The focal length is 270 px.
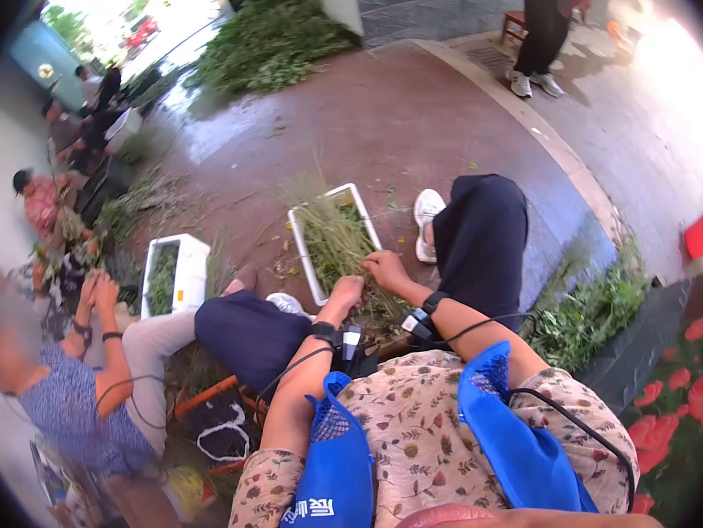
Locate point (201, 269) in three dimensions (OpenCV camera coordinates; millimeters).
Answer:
(-590, 22, 939)

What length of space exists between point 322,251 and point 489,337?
55.6 cm

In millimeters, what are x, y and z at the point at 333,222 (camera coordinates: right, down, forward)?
(-50, -113, 720)

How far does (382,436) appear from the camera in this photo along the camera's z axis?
24.0cm

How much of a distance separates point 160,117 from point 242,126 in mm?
908

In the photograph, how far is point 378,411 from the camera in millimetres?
284

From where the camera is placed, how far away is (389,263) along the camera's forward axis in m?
0.542

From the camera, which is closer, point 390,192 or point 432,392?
point 432,392

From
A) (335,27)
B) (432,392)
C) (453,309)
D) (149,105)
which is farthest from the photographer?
(149,105)

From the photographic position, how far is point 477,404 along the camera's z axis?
0.707 feet

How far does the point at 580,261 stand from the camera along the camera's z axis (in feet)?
2.488

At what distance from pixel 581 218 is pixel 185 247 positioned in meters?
1.590

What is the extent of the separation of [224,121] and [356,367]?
145.9 centimetres

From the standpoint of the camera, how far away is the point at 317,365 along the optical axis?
0.421 metres

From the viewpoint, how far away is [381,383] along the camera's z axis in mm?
346

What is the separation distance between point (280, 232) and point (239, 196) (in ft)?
0.968

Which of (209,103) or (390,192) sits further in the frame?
(209,103)

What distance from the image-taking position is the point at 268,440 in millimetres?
305

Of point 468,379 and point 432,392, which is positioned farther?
point 432,392

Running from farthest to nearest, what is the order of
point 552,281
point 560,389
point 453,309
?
1. point 552,281
2. point 453,309
3. point 560,389

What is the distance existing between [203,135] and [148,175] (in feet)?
1.424

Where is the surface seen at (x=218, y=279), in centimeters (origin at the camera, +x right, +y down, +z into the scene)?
(-54.2, 6.3, 100.6)

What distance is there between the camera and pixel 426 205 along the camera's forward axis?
2.875ft
